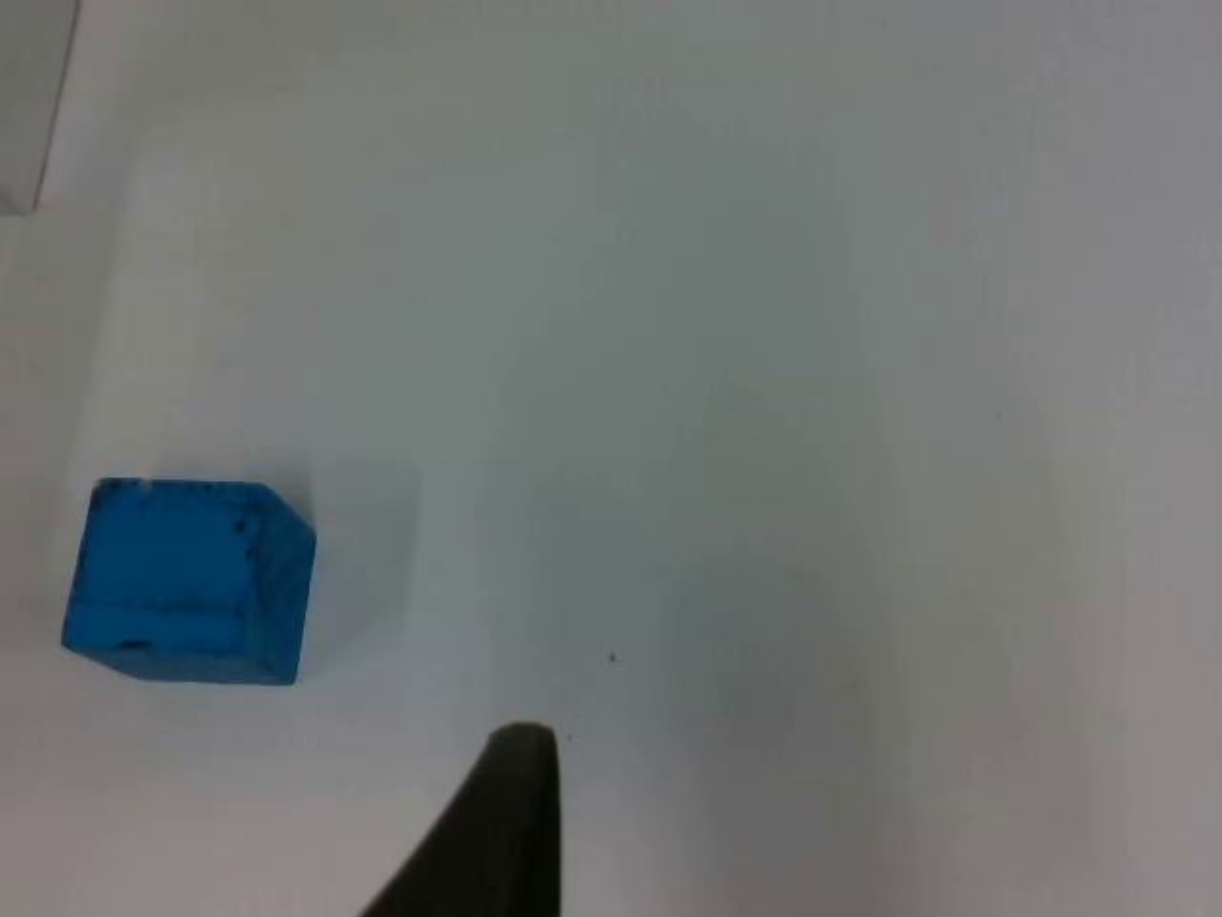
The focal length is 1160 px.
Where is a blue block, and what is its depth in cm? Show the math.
Pixel: (184, 579)
Endpoints: (74, 567), (310, 593)
Apparent size = √((310 − 74)² + (593 − 567)²) = 237 px
Physical size ≈ 6.8 cm
Depth = focal length × physical size / apparent size = 1160 × 6.8 / 237 = 33.3 cm
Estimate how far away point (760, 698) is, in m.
0.36
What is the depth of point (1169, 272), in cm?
40.3
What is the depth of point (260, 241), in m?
0.42
